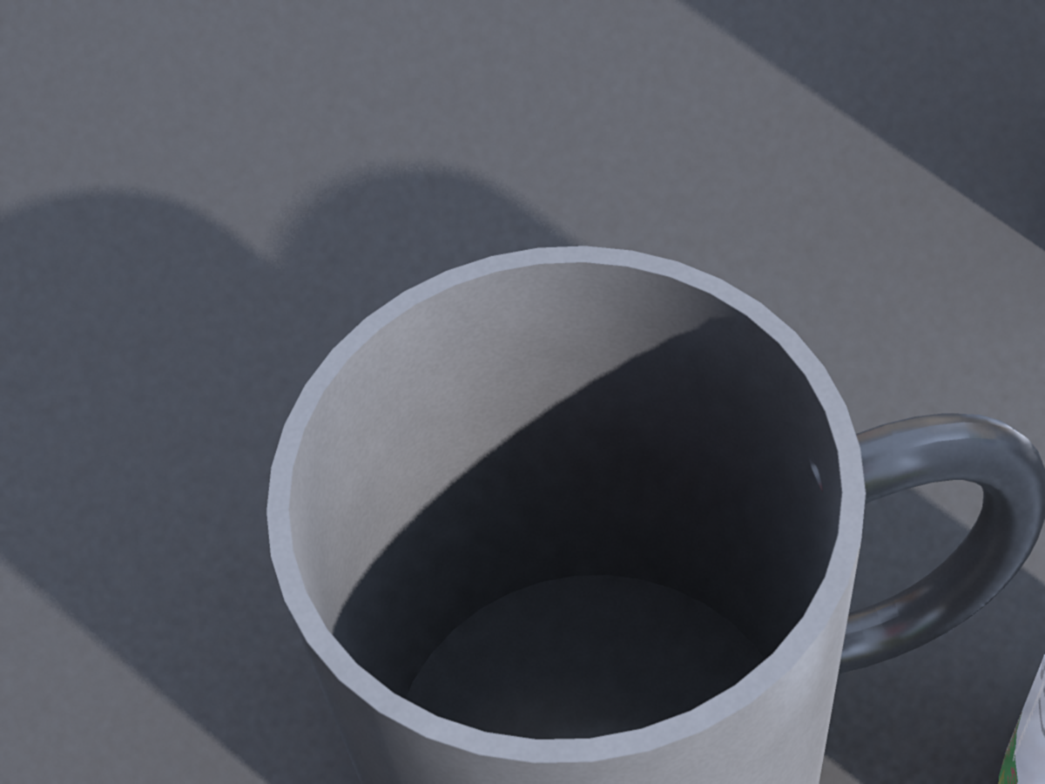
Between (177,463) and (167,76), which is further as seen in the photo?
(167,76)

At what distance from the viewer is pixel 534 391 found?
0.281 metres

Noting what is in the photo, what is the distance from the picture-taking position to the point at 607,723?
1.042 feet

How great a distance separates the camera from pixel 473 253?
0.386 m

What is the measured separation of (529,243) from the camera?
387 mm

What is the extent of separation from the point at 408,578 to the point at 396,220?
11.6 cm

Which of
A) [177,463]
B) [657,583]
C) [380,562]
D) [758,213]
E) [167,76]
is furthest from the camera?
[167,76]

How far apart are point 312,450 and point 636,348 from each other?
5.5 centimetres

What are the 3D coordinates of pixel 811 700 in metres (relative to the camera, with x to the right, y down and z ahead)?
(0.039, 0.042, 0.236)

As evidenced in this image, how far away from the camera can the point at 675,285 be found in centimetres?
25.2

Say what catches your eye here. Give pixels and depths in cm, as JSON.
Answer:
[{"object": "mug", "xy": [605, 529], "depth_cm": 32.0}]

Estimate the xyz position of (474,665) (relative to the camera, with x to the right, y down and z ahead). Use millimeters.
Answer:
(-9, 51, 326)

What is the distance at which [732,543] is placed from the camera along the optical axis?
0.302 m

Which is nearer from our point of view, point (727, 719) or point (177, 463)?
point (727, 719)

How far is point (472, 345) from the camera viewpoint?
0.267 meters

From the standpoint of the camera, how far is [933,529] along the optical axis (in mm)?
339

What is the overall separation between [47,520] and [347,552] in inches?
4.32

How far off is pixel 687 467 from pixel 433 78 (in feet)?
0.527
